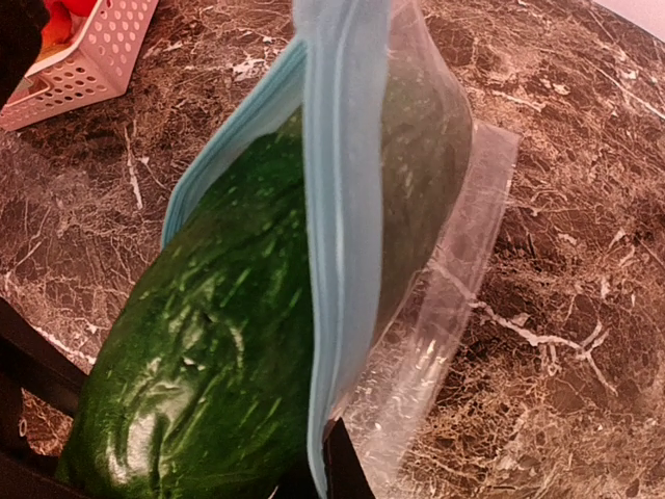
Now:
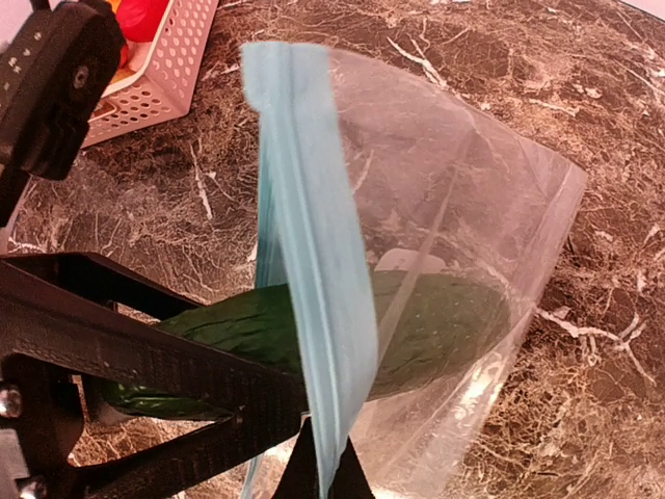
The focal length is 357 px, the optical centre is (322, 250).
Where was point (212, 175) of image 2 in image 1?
[145, 160]
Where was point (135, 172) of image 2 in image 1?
[67, 155]
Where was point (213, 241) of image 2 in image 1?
[142, 233]
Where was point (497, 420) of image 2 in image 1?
[449, 433]
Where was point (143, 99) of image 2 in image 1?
[78, 76]
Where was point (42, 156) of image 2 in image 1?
moved
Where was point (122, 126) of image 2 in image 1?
[56, 105]
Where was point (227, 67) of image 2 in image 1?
[170, 44]
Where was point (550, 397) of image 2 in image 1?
[506, 409]
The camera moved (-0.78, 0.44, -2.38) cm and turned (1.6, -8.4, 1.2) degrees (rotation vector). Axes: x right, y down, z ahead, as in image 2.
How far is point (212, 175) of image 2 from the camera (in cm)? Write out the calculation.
Same point in image 1: (145, 160)
Lens distortion: too large to triangulate
Depth by eye ≈ 30.0 cm
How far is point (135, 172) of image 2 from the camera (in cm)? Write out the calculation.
Same point in image 1: (67, 155)
Lens distortion: too large to triangulate
Depth by eye ≈ 33.0 cm
